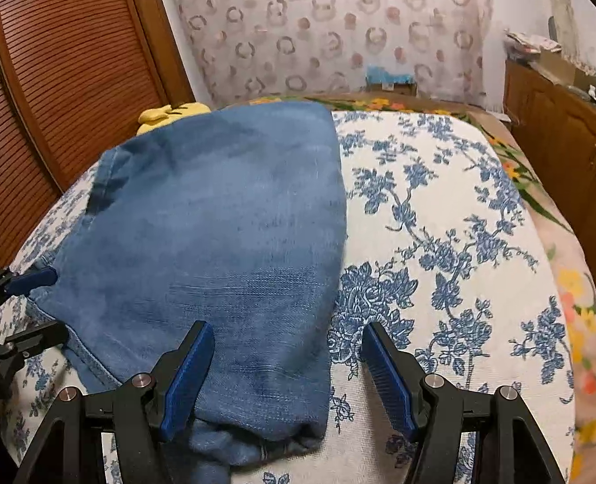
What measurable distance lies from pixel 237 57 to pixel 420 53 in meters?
1.277

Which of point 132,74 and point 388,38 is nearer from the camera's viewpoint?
point 132,74

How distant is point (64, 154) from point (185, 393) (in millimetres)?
1020

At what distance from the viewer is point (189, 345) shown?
0.094 m

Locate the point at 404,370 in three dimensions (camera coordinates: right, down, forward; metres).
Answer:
(0.036, 0.043, 0.082)

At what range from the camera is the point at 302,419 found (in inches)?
3.48

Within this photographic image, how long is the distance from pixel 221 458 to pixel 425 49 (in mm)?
2033

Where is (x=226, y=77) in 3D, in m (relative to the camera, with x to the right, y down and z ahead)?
(-0.533, -1.282, 1.843)

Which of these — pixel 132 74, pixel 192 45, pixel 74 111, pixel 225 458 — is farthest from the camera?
pixel 192 45

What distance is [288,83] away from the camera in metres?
1.795

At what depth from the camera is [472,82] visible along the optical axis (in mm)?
1374

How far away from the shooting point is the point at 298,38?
152.7cm

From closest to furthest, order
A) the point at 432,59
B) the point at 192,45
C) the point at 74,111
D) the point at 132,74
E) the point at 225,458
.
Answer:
the point at 225,458
the point at 74,111
the point at 132,74
the point at 432,59
the point at 192,45

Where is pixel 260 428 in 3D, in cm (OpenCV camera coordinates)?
(-1.3, 6.7, 8.3)

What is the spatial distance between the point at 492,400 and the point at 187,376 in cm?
10.2

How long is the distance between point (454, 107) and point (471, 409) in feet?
4.483

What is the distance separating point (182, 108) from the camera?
1117 millimetres

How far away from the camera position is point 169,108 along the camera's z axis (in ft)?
3.529

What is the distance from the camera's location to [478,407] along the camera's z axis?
2.41 inches

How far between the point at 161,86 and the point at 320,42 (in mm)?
1092

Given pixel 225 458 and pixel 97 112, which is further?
pixel 97 112

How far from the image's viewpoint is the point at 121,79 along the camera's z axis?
33.15 inches

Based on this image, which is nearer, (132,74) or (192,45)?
(132,74)
